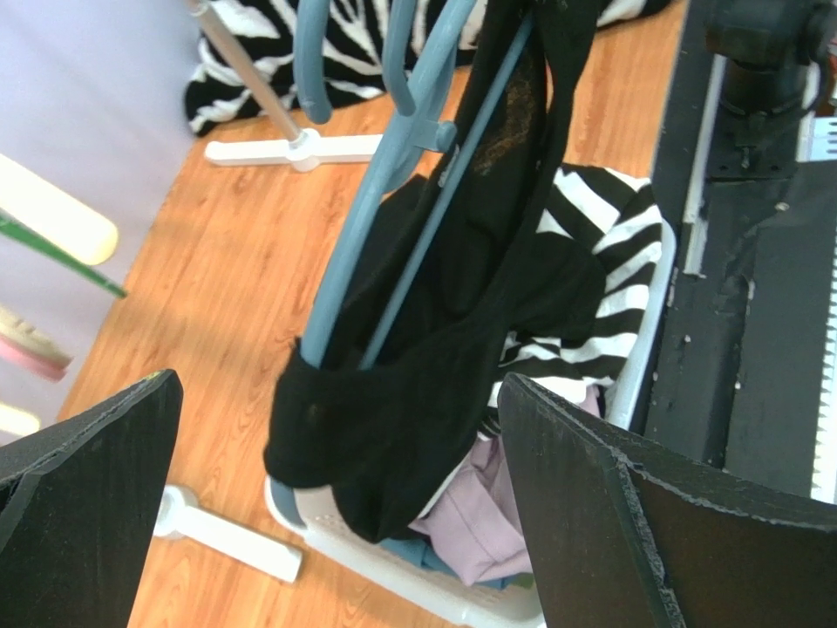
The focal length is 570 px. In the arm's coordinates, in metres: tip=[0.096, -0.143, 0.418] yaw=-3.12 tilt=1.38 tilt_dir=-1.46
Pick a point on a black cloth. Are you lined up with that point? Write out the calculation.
Black cloth: at (371, 428)
Spot straight below the gripper: (561, 548)
Gap right in the image ≈ -0.048 m
Gap up in the image ≈ 0.032 m
Image right, in the arm's axes = (cos(yaw), sin(yaw)) = (cos(-3.12), sin(-3.12)) = (-1.000, -0.022)
Image up, in the arm's axes = (-sin(yaw), cos(yaw)) = (0.022, -1.000)
Move = gap right * image right + gap up * image up = -0.048 * (-1.000, -0.022) + 0.032 * (0.022, -1.000) = (0.049, -0.031) m
New position = tip + move = (0.096, -0.143) + (0.049, -0.031) = (0.145, -0.174) m
Length of the move = sqrt(0.049^2 + (-0.031)^2) = 0.058 m
Lined up (within 0.02 m)? 0.058 >= 0.02, so no
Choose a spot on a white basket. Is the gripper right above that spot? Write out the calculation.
White basket: at (441, 598)
Spot straight below the gripper: (561, 548)
Gap right in the image ≈ -0.075 m
Gap up in the image ≈ -0.040 m
Image right, in the arm's axes = (cos(yaw), sin(yaw)) = (cos(-3.12), sin(-3.12)) = (-1.000, -0.022)
Image up, in the arm's axes = (-sin(yaw), cos(yaw)) = (0.022, -1.000)
Move = gap right * image right + gap up * image up = -0.075 * (-1.000, -0.022) + (-0.040) * (0.022, -1.000) = (0.074, 0.042) m
New position = tip + move = (0.096, -0.143) + (0.074, 0.042) = (0.170, -0.101) m
Length of the move = sqrt(0.074^2 + 0.042^2) = 0.085 m
Lined up (within 0.02 m)? 0.085 >= 0.02, so no
